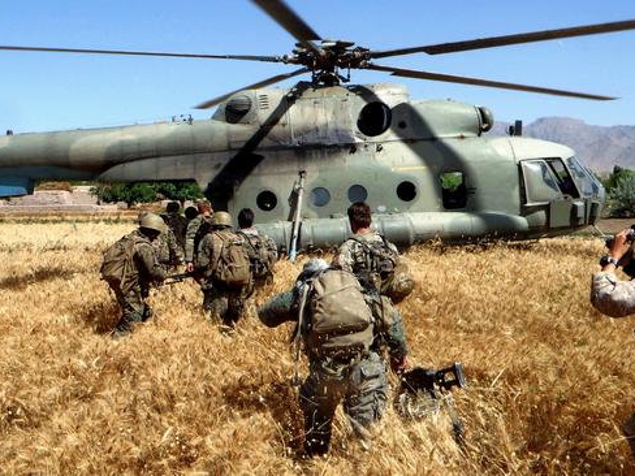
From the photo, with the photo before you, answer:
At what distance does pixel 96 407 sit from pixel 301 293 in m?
1.86

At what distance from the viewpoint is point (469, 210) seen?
11223 millimetres

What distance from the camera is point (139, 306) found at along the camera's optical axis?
7254mm

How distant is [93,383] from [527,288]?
5.78 m

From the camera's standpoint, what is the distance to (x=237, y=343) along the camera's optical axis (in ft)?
19.8

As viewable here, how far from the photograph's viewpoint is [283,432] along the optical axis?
14.2 ft

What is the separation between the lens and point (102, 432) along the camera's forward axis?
414 centimetres

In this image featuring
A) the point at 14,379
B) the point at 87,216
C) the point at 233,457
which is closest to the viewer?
the point at 233,457

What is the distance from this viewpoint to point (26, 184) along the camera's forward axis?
39.5 ft

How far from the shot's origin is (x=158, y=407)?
15.2 feet

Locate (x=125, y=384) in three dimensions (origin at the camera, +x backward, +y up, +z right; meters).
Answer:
(-5.06, -1.23, -1.61)

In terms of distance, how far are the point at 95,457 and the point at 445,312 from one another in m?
4.29

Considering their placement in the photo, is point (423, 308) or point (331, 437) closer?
point (331, 437)

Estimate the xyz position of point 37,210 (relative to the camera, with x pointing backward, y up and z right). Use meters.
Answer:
(-36.55, 1.69, -16.89)

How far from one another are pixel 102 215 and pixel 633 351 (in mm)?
31485

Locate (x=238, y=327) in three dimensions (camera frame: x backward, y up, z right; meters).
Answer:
(-6.56, -0.98, -0.86)

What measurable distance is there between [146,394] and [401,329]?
6.88 ft

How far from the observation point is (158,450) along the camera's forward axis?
3.99m

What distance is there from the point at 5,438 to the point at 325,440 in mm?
2281

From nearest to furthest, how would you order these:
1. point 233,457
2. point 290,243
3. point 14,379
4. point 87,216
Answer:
1. point 233,457
2. point 14,379
3. point 290,243
4. point 87,216

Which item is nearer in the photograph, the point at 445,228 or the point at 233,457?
the point at 233,457

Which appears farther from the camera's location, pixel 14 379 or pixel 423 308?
pixel 423 308

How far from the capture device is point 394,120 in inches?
446
